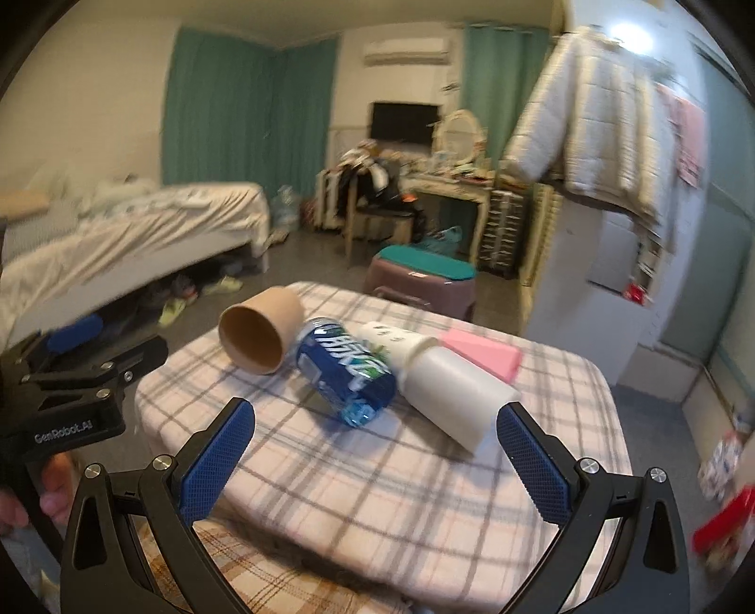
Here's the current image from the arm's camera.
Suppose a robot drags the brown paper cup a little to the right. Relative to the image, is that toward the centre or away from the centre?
Toward the centre
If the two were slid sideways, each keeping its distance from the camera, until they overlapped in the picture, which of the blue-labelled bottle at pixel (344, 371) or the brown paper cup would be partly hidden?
The brown paper cup
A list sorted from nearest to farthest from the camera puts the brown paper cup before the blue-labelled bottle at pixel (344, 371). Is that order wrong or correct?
Wrong
